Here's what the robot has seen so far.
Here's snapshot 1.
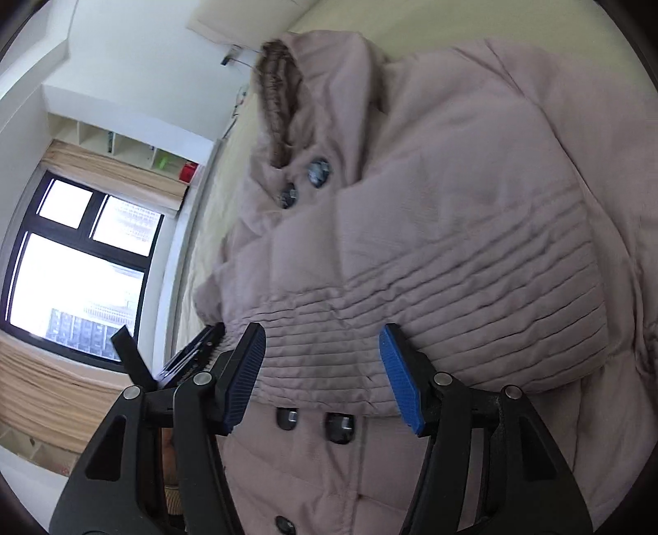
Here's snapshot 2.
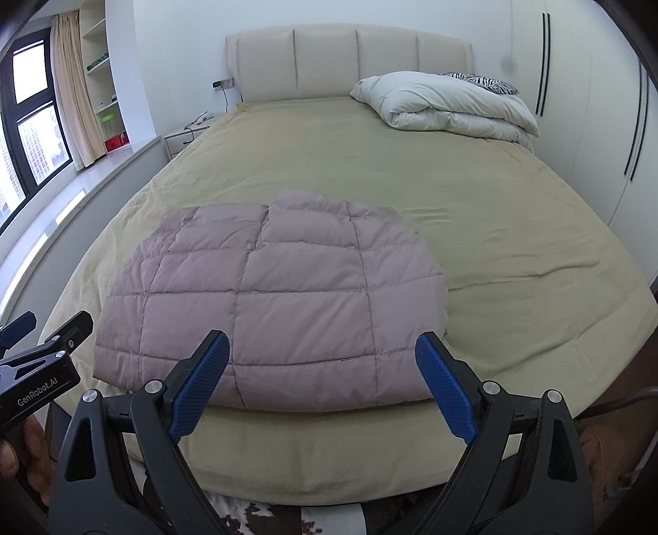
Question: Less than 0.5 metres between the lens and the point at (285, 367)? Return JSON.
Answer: {"answer": true}

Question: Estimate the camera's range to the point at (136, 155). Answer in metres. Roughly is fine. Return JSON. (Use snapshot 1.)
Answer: {"answer_m": 1.8}

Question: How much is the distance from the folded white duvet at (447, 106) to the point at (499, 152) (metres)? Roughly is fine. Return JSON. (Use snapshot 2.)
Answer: {"answer_m": 0.3}

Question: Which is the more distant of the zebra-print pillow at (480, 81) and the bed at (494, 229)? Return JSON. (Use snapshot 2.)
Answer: {"answer": "zebra-print pillow"}

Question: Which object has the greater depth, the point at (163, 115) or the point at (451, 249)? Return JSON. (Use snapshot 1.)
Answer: {"answer": "point at (163, 115)"}

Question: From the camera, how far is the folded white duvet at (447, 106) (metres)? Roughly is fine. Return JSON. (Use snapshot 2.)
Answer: {"answer_m": 0.8}

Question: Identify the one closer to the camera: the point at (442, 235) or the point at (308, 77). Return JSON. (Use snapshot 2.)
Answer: {"answer": "point at (442, 235)"}

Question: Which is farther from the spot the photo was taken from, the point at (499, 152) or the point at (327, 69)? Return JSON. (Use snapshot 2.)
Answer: {"answer": "point at (327, 69)"}

